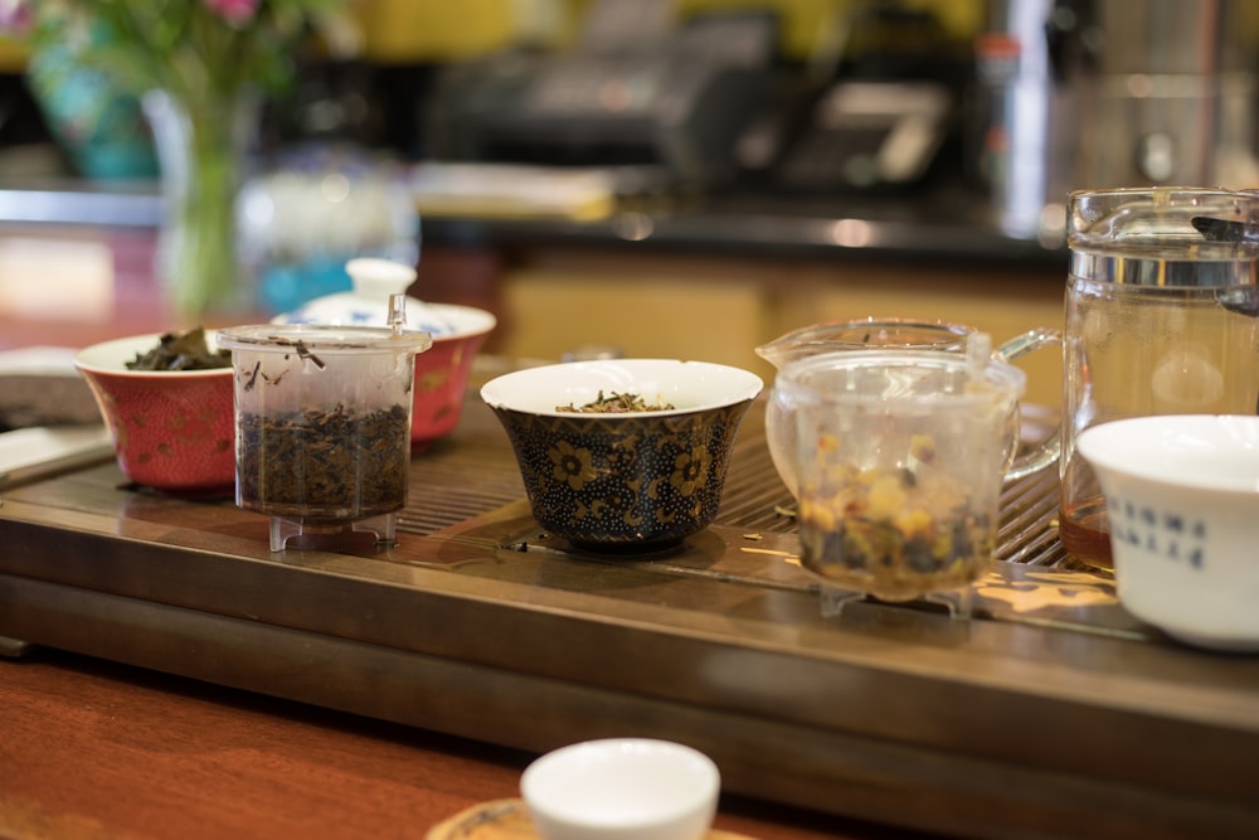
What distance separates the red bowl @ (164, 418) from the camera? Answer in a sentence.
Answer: In this image, the depth of the red bowl @ (164, 418) is roughly 0.916 meters.
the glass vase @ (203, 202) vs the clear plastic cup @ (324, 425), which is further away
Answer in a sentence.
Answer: When the glass vase @ (203, 202) and the clear plastic cup @ (324, 425) are compared by camera distance, the farther is the glass vase.
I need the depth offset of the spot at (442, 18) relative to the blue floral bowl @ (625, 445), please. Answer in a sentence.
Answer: The extra depth of the spot at (442, 18) over the blue floral bowl @ (625, 445) is 1.488 meters.
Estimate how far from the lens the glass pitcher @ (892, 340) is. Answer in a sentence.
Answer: The glass pitcher @ (892, 340) lies at roughly 0.871 meters from the camera.
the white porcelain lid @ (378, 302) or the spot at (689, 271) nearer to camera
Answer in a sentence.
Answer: Measured from the camera, the closer of the white porcelain lid @ (378, 302) and the spot at (689, 271) is the white porcelain lid @ (378, 302).
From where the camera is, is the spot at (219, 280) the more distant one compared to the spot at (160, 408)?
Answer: Yep
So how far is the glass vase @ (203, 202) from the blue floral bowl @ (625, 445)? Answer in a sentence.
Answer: The blue floral bowl @ (625, 445) lies at a distance from the glass vase @ (203, 202) of about 0.999 meters.
